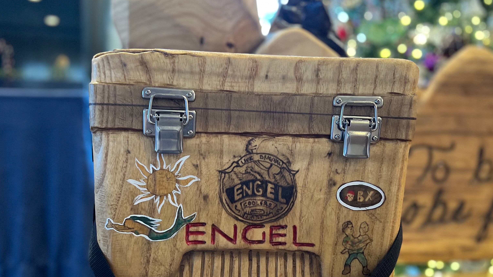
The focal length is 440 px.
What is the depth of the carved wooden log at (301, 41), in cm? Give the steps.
Endpoints: (253, 53), (339, 56)
Physical size ≈ 13.5 cm
Size in pixels = sqrt((339 - 253)^2 + (56 - 53)^2) = 86 px
Depth = focal length * physical size / size in pixels = 440 * 13.5 / 86 = 69.1 cm
